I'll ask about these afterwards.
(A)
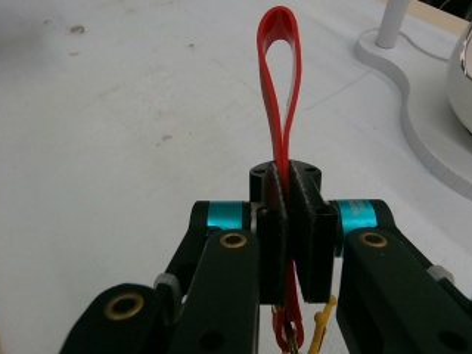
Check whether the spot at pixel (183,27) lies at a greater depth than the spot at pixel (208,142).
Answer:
yes
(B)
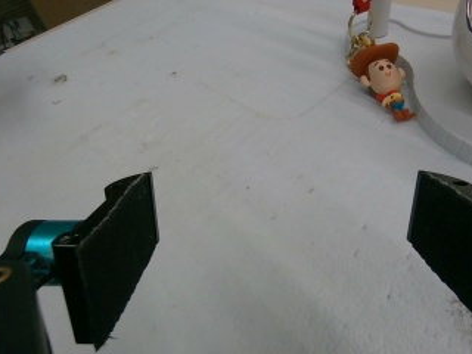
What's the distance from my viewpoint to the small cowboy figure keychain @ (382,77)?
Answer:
Approximately 24.7cm.
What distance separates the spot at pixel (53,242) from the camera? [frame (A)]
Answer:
Its depth is about 23.4cm.
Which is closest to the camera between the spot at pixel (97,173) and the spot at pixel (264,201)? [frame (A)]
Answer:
The spot at pixel (264,201), it seems.
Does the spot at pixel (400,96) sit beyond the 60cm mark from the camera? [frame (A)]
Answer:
no
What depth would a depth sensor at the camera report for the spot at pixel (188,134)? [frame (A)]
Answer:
I'd say 28.6cm.
